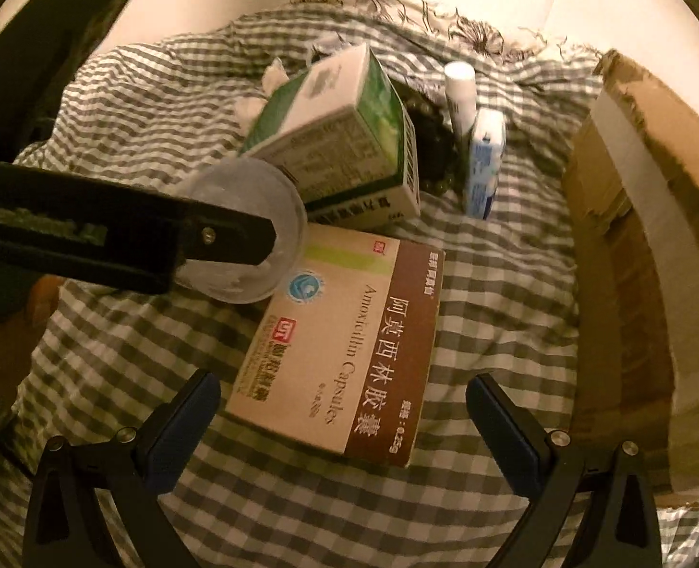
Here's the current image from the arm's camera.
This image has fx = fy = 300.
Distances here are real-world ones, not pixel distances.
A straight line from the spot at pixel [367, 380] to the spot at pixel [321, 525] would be seven centimetres long.
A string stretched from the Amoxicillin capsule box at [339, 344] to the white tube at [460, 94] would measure fifteen centimetres.
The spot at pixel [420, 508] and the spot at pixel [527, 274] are thirteen centimetres apart.
